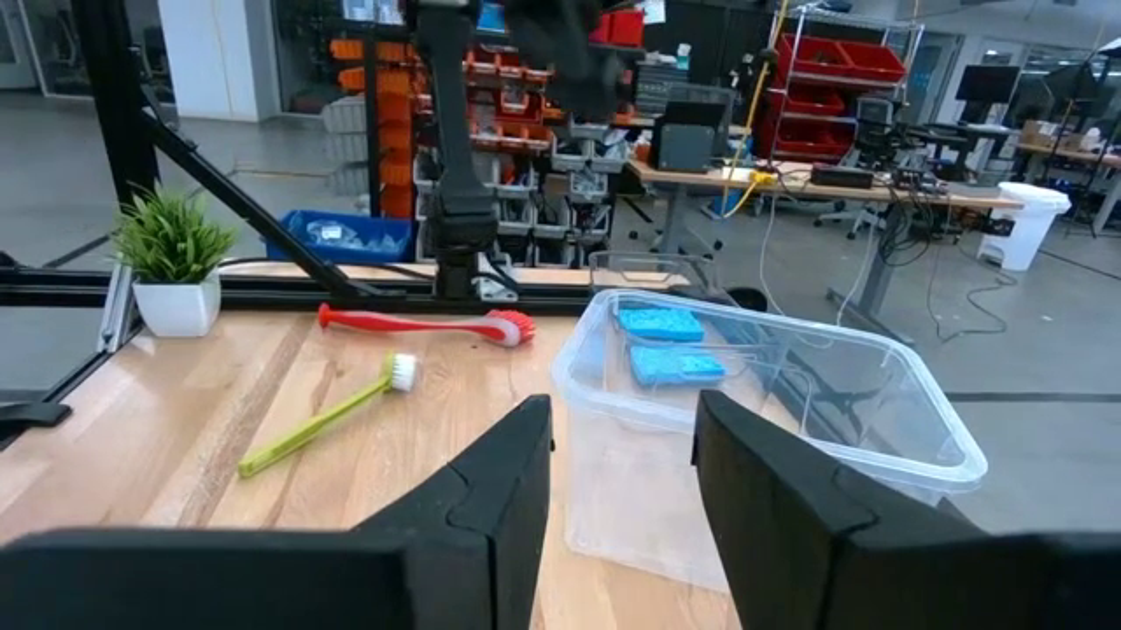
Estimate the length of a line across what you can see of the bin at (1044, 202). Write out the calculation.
Real size ≈ 60.2 cm
Edge pixels: (1010, 270), (1036, 188)
Apparent size = √((1036 - 1010)² + (270 - 188)²) = 86 px
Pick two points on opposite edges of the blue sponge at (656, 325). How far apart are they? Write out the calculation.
Real size ≈ 6.9 cm
Edge pixels: (622, 325), (701, 325)
Apparent size = 701 - 622 = 79 px
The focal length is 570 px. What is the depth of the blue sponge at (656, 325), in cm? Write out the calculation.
Depth = focal length × real size / apparent size = 570 × 6.9 / 79 = 49.8 cm
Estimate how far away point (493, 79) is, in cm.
219.6
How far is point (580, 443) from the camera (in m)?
0.370
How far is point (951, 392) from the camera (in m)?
2.455
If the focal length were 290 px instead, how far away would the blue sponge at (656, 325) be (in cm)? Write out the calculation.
Depth = focal length × real size / apparent size = 290 × 6.9 / 79 = 25.3 cm
